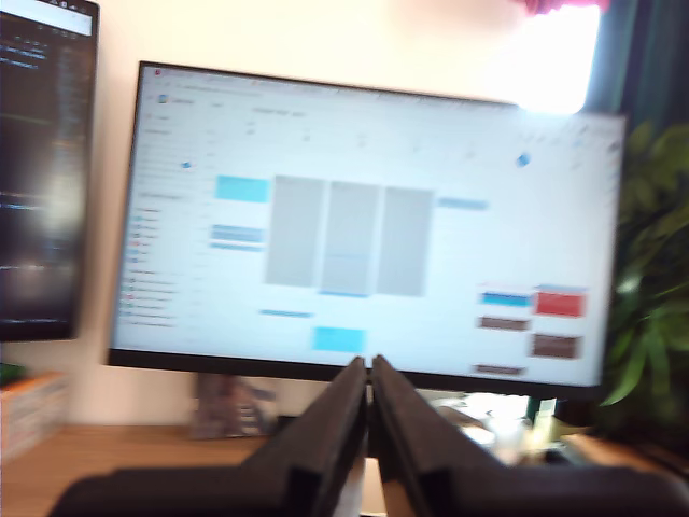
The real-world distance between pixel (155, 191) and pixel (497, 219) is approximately 14.7 inches.
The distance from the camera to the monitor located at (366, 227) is 21.1 inches.
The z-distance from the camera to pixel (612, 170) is 21.9 inches.
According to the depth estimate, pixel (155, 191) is 20.4 inches from the camera.
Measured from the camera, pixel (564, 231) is 21.8 inches away.
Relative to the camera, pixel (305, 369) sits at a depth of 21.1 inches.
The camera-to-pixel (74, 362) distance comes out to 24.4 inches.
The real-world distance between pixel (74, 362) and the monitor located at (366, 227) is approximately 16.2 inches.
